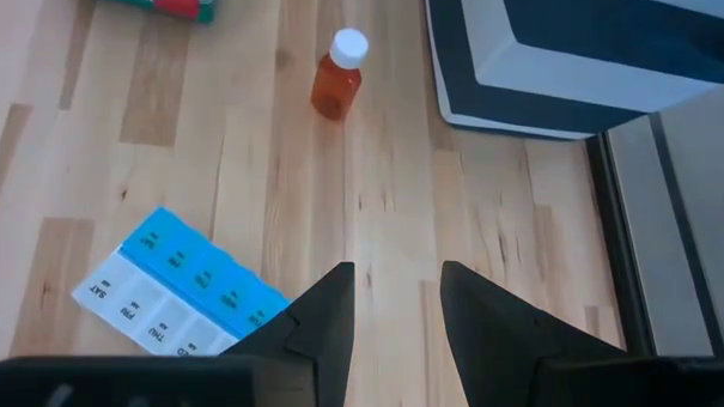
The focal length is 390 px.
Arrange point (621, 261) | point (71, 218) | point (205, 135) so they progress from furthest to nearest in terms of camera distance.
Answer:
1. point (621, 261)
2. point (205, 135)
3. point (71, 218)

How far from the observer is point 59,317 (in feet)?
0.991

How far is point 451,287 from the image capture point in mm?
94

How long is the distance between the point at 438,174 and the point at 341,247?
5.58 inches

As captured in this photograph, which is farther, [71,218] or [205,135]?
[205,135]

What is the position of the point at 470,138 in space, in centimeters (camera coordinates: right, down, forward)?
(13.0, -7.8, 46.6)

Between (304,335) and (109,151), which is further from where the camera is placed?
(109,151)

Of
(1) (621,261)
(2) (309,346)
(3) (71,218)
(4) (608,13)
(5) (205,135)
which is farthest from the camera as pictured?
(1) (621,261)

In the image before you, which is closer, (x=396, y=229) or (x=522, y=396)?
(x=522, y=396)

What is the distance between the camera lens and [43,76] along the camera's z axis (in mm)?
355

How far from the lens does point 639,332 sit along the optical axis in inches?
17.09

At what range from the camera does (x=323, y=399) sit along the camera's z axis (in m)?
0.063

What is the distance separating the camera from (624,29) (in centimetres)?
28.2

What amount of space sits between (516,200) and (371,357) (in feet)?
0.808

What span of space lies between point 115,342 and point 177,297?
0.222 ft

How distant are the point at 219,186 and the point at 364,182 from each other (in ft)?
0.472

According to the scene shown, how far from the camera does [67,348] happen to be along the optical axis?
0.297 metres

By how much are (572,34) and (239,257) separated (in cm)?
32.9

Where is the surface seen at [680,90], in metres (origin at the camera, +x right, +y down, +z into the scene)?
(0.283, -0.100, 0.344)

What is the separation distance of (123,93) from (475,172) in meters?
0.375

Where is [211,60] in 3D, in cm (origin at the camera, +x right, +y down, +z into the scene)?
(-15.7, -14.9, 40.5)

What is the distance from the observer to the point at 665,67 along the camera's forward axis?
1.032 feet

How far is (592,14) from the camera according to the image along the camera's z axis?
0.274 meters
